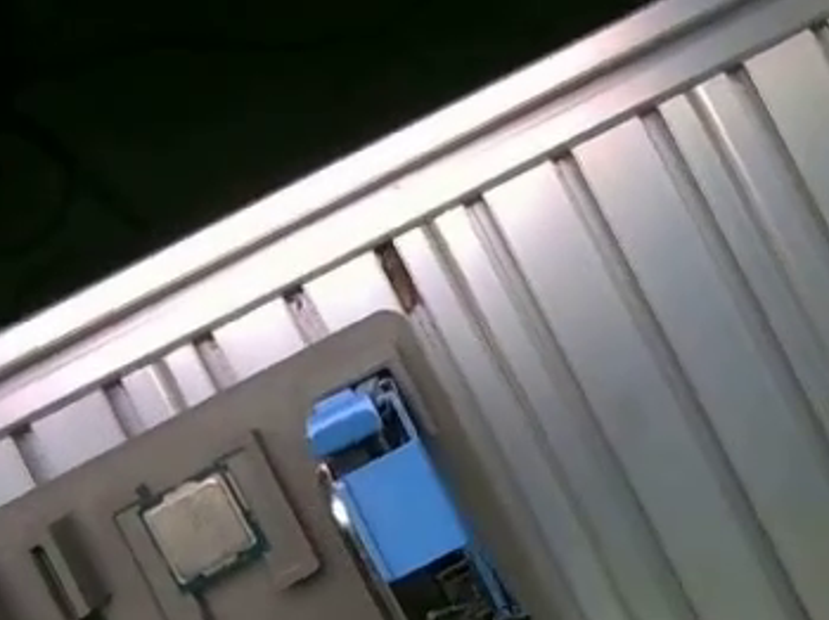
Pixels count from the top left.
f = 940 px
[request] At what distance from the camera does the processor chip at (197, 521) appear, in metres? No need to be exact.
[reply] 0.34 metres
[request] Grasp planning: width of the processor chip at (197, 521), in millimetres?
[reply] 33 millimetres
